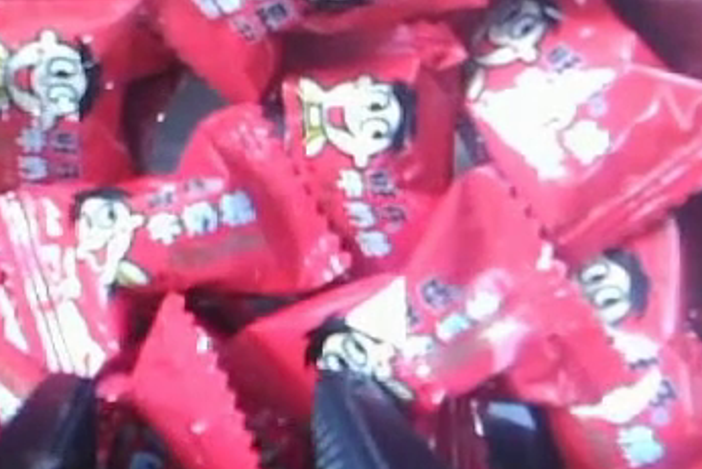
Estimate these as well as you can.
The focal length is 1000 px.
If we only count the gripper's forward direction, how far is the red candy seen at 603,139 from the fingertips? Use cm. Return JSON.

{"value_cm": 1.5}

left/right + up/down from the tool axis to the red candy seen at 603,139
Use cm. Return JSON. Use signs: + is left and down.

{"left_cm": -4.9, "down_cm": -3.3}

